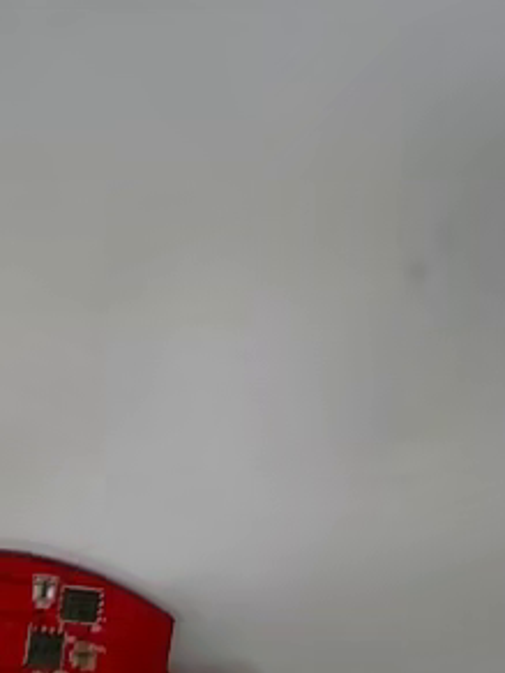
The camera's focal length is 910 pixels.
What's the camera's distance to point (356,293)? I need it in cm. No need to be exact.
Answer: Approximately 13 centimeters.
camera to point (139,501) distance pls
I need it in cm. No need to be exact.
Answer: Approximately 13 centimeters.
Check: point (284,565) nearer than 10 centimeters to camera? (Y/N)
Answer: N.
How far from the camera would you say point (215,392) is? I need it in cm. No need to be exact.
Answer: Approximately 13 centimeters.
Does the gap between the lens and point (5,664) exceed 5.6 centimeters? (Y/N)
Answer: Y.
